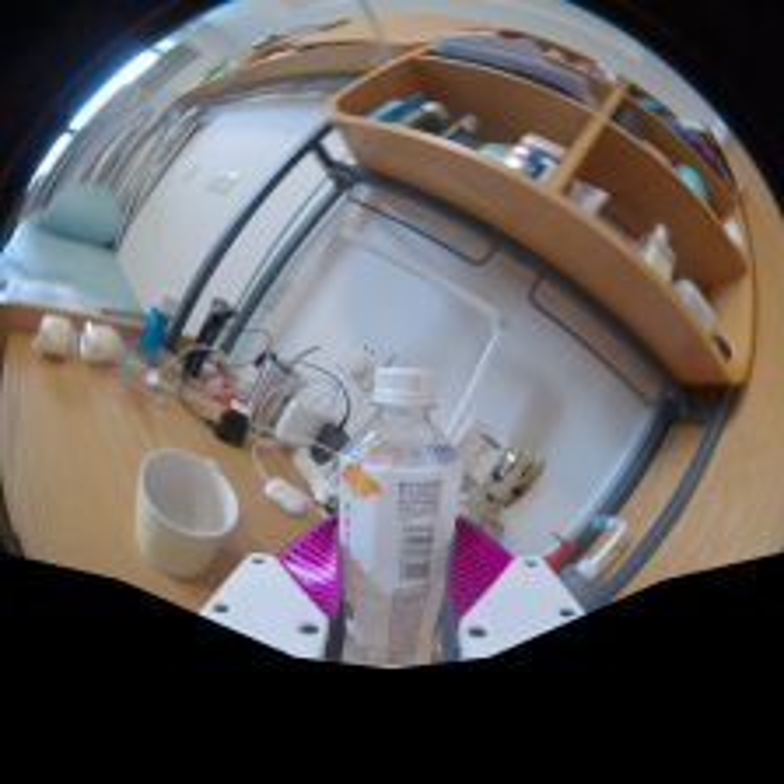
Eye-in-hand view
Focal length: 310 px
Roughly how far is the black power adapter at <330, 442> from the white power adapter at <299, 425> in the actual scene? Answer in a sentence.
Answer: distance from the black power adapter at <330, 442> to the white power adapter at <299, 425> is roughly 2.3 inches
